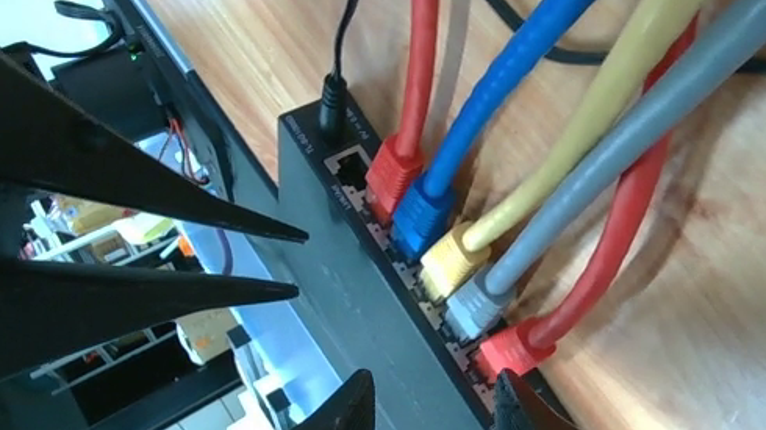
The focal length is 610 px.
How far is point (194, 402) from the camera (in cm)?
410.7
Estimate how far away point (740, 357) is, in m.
0.112
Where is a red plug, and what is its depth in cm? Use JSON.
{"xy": [507, 351], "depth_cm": 15.5}
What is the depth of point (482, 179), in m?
0.157
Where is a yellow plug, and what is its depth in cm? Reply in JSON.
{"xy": [449, 265], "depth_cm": 16.0}
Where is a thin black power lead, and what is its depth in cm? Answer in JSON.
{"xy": [333, 86], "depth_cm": 16.8}
